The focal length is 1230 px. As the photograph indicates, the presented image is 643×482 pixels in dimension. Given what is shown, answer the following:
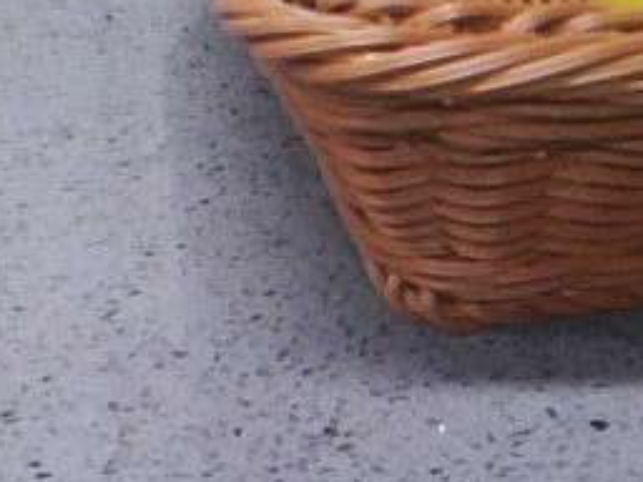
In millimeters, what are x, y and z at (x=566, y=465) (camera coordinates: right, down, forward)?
(39, 36, 201)

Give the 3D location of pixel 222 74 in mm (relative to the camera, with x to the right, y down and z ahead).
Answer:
(-26, -44, 328)

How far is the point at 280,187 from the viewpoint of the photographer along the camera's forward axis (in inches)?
10.87

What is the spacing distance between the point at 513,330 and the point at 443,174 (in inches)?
1.82

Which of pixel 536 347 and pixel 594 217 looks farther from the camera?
pixel 536 347

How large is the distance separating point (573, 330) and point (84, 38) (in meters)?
0.178

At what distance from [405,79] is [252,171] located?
11.2 cm

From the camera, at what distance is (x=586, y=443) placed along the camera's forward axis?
0.675 ft

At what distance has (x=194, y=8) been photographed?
36.8 cm

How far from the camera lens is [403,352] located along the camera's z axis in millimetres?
224

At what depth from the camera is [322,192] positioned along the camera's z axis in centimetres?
27.4

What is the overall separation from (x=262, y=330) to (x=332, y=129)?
4.9 cm

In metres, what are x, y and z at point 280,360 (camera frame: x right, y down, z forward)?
(-0.007, 0.021, 0.222)

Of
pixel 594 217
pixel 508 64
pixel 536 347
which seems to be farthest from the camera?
pixel 536 347

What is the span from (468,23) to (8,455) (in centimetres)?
9.8

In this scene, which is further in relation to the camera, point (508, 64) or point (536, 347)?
point (536, 347)

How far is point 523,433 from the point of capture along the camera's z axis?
0.207 metres

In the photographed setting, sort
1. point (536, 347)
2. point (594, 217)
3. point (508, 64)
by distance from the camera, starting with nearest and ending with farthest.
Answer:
1. point (508, 64)
2. point (594, 217)
3. point (536, 347)

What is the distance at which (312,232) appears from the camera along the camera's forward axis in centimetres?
26.0

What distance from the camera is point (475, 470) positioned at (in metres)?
0.199

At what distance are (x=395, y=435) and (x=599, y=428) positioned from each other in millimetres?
34

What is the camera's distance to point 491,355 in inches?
8.84
